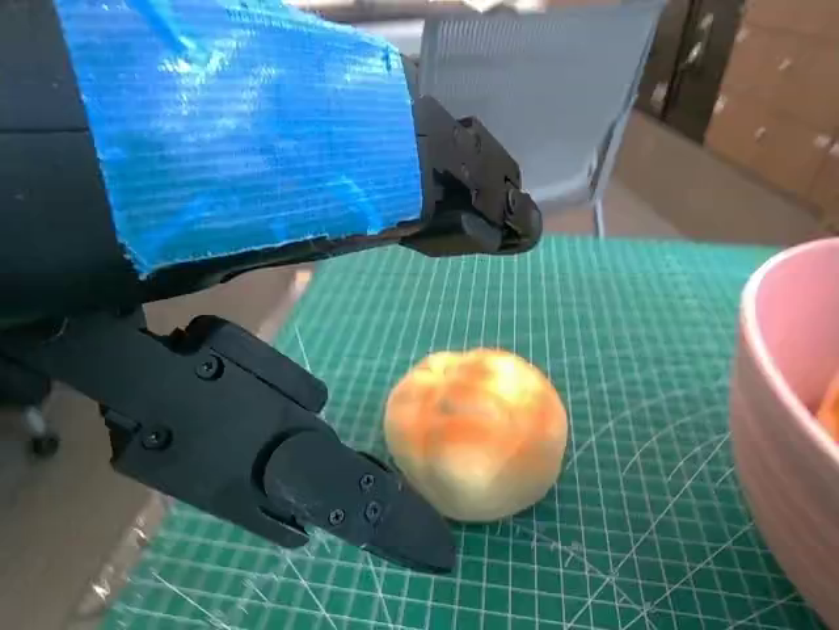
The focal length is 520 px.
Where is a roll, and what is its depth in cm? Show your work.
Position in the image: (480, 431)
Endpoints: (422, 360), (535, 501)
Size in the image = √((535 − 422)² + (501 − 360)²) = 181 px
Actual size ≈ 7.3 cm
Distance from the camera = focal length × actual size / size in the image = 520 × 7.3 / 181 = 21.0 cm
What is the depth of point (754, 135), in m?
2.17
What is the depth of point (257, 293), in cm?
32.5
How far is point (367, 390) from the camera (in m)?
0.27
